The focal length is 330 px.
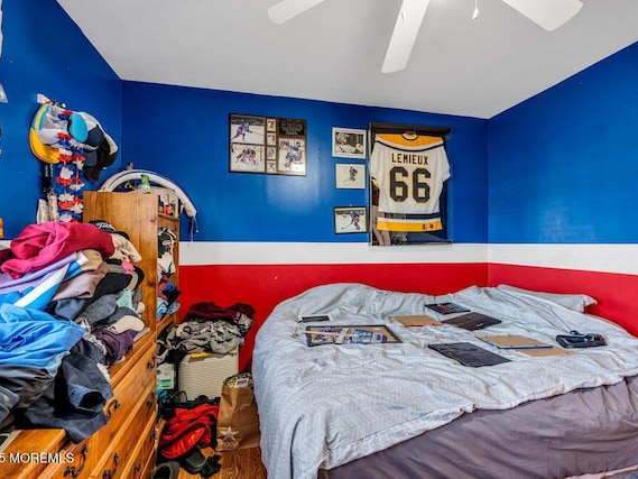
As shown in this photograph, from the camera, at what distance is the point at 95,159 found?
1805 millimetres

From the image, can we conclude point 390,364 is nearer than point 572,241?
Yes

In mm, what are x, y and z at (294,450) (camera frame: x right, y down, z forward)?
(-82, 706, 1116)

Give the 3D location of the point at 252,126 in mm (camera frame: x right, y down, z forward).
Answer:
(-542, -931, 2737)

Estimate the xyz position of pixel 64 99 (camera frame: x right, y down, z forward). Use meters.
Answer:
(-1.31, -0.72, 1.73)

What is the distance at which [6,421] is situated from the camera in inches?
29.5

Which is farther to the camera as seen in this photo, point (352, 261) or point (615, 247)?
point (352, 261)

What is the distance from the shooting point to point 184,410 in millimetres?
2113

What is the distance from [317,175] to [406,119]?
101 centimetres

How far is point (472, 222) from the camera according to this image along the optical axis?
322cm

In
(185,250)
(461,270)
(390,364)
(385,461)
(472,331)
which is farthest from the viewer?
(461,270)

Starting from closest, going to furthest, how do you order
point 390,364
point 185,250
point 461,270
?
point 390,364, point 185,250, point 461,270

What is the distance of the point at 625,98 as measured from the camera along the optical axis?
2.08 meters

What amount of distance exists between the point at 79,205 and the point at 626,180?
319cm

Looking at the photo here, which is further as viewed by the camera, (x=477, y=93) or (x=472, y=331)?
(x=477, y=93)

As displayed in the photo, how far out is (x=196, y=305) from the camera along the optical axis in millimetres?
2591

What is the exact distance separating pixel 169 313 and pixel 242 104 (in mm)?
1711

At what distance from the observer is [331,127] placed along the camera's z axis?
2901mm

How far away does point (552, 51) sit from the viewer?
83.0 inches

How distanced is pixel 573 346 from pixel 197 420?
2183mm

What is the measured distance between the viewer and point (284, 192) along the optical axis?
281cm

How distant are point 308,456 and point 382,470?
0.25 meters

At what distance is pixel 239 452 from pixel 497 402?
1464 mm
